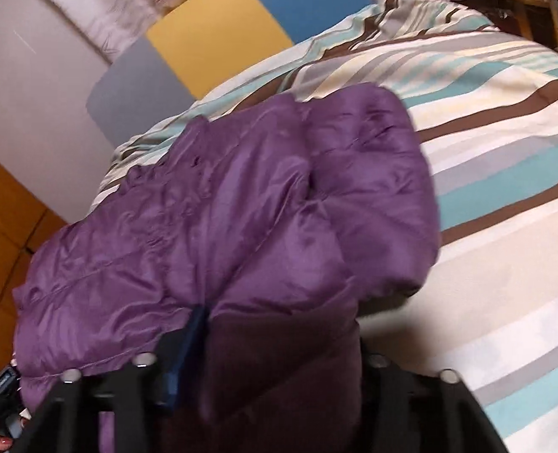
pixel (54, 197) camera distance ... 134.7 cm
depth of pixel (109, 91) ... 80.5 cm
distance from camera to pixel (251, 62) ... 80.4 cm
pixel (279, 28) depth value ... 74.5 cm
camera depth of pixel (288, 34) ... 75.7 cm
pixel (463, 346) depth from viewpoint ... 6.4 cm
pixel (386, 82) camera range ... 19.6 cm
